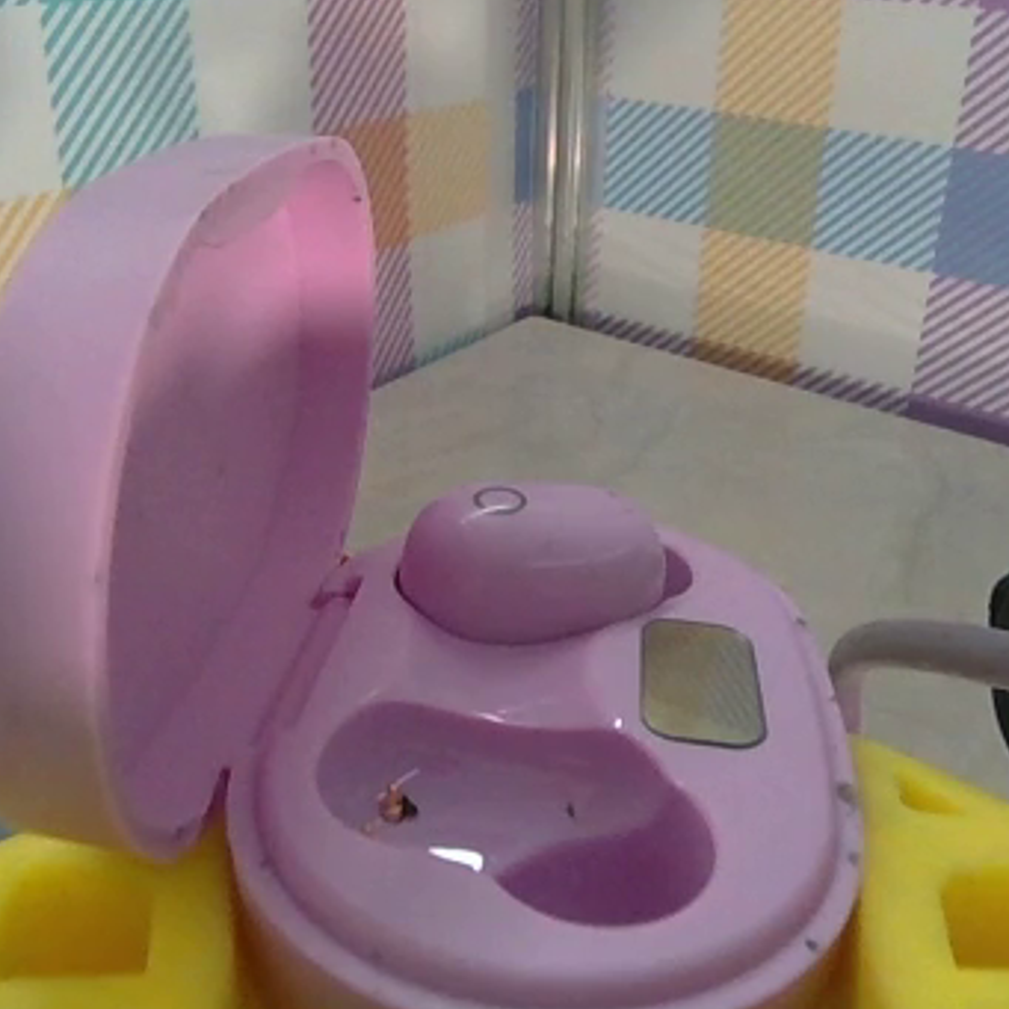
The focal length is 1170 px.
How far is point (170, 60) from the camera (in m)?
0.61
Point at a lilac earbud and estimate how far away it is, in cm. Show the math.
Location: (528, 563)
Edges: (400, 563), (664, 563)
Apparent span = 664 - 400 = 264 px
Physical span ≈ 2.1 cm
Depth = focal length * physical span / apparent span = 1170 * 2.1 / 264 = 9.3 cm
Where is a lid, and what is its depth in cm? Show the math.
Location: (146, 519)
Edges: (81, 838), (220, 139)
Apparent span = sqrt((220 - 81)^2 + (838 - 139)^2) = 713 px
Physical span ≈ 4.0 cm
Depth = focal length * physical span / apparent span = 1170 * 4.0 / 713 = 6.6 cm
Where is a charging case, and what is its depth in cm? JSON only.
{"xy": [551, 865], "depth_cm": 7.1}
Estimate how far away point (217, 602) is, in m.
0.08
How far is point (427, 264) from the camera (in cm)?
83.4
